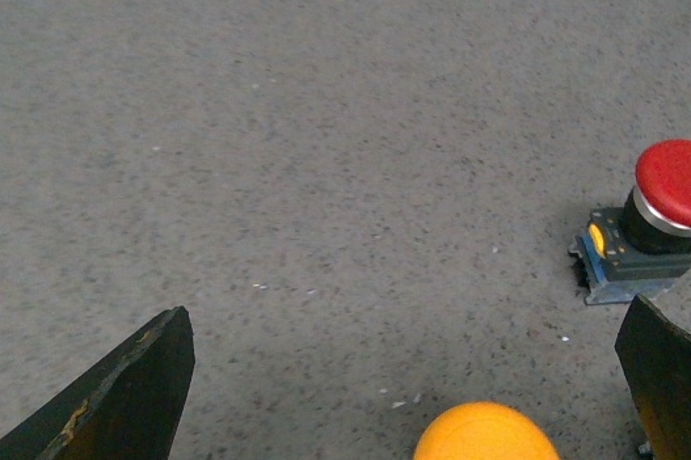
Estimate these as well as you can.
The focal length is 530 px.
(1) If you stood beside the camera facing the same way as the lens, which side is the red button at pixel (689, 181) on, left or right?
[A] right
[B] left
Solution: [A] right
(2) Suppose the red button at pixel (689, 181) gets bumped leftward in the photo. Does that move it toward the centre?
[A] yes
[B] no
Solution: [A] yes
